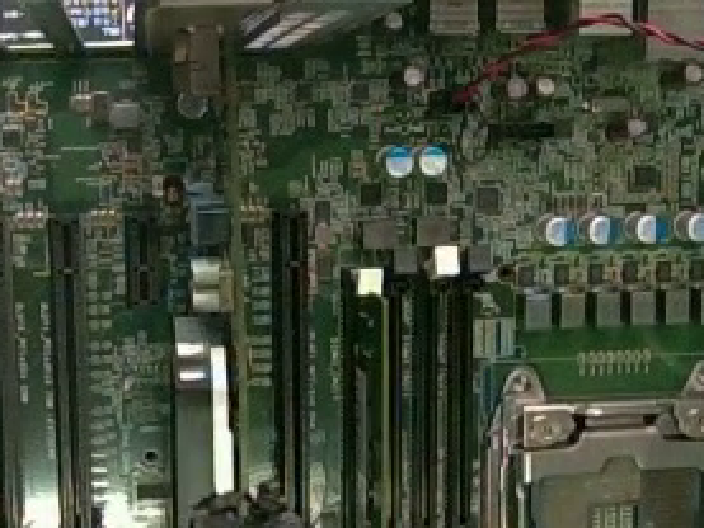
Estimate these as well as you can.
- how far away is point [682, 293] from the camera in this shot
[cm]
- 29.9 centimeters
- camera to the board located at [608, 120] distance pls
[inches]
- 11.7 inches
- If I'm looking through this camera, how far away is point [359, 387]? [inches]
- 11.3 inches
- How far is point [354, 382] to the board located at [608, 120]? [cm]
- 10.3 centimeters
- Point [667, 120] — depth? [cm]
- 30.1 centimeters
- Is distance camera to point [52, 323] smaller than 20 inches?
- yes
